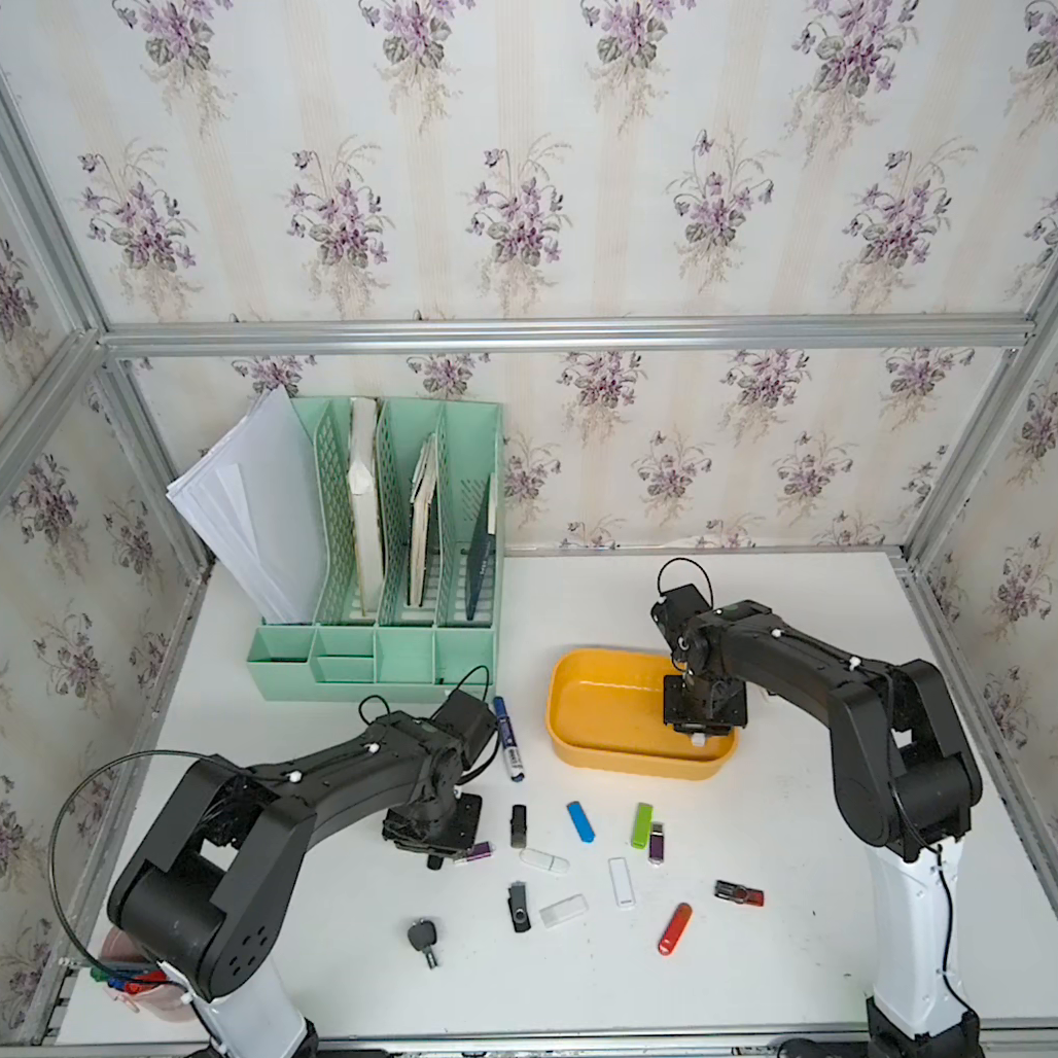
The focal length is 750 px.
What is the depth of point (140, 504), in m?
1.100
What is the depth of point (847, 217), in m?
0.894
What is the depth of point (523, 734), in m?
1.024
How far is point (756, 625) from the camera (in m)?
0.742
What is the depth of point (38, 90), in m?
0.776
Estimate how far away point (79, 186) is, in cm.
83.9
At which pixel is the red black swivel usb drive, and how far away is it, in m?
(721, 889), 0.876 m
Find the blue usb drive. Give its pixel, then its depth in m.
(575, 809), 0.946 m
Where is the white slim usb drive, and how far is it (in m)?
(625, 893), 0.873 m
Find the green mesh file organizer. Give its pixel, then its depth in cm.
(409, 504), 100.0 cm
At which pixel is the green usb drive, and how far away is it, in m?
(644, 814), 0.933 m
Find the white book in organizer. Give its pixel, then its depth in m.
(367, 512), 0.980 m
